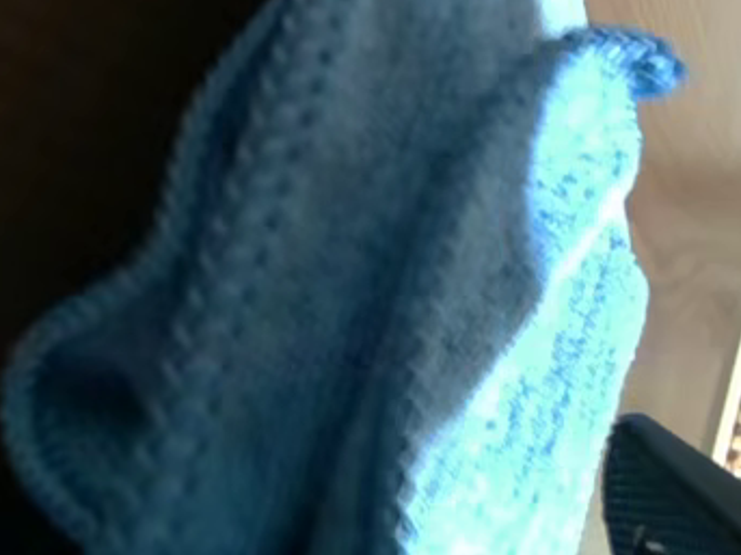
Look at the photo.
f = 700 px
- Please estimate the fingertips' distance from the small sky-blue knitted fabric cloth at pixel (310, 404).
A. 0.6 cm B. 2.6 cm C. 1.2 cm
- B
